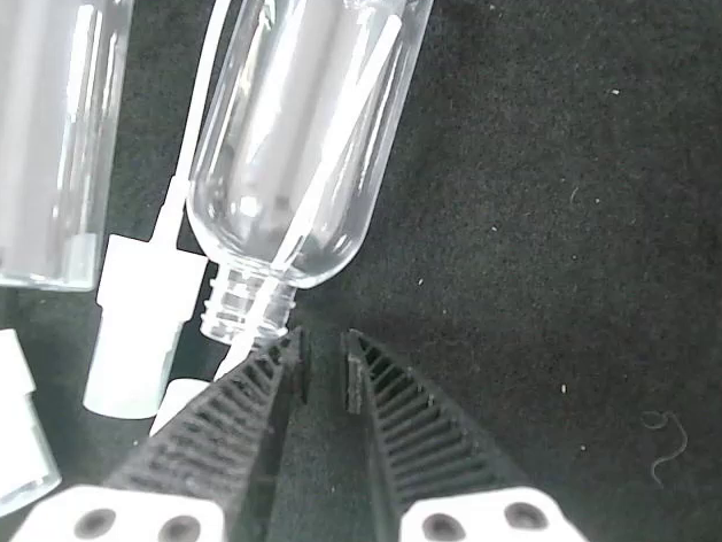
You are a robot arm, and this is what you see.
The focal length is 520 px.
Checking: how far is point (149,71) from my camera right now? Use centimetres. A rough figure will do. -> 14
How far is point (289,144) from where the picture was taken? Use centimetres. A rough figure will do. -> 12
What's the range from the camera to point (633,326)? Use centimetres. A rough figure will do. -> 13
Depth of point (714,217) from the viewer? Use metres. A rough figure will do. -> 0.13
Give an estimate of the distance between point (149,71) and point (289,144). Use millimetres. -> 51
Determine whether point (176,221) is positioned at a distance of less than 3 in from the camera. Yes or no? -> no
